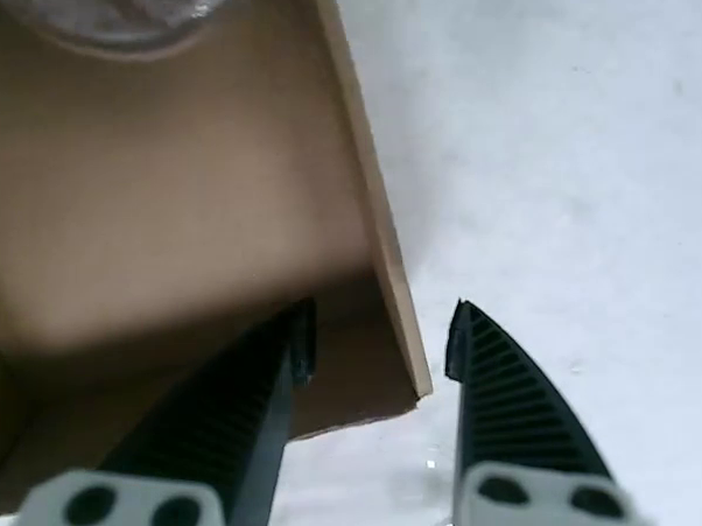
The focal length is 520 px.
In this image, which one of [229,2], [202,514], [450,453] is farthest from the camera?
[450,453]

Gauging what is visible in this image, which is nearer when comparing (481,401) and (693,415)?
(481,401)

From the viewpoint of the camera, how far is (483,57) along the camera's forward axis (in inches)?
6.85

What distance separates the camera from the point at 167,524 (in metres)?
0.073

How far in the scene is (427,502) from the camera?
0.247 meters

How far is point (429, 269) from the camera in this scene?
202 millimetres

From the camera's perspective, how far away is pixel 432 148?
7.24 inches

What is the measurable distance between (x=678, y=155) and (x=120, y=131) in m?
0.197

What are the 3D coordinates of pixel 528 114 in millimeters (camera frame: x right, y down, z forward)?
(62, -52, 183)

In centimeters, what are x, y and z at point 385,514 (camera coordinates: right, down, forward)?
(1.6, 11.9, 24.8)

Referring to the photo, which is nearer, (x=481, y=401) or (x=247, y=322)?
(x=481, y=401)

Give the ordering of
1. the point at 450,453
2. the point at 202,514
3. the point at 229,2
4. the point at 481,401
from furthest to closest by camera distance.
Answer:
1. the point at 450,453
2. the point at 229,2
3. the point at 481,401
4. the point at 202,514

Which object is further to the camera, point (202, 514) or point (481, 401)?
point (481, 401)

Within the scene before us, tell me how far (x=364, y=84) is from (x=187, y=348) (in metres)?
0.119

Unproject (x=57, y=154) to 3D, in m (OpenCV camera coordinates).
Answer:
(-0.096, -0.036, 0.174)

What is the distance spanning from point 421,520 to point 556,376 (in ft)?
0.314

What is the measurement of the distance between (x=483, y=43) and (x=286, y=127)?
0.231 ft

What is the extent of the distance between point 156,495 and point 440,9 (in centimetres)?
15.7

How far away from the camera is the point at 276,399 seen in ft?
0.348

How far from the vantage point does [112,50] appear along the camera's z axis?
164 mm

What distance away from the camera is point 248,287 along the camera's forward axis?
7.80 inches

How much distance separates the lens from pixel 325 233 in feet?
0.633

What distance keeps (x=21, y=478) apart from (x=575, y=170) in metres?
0.218
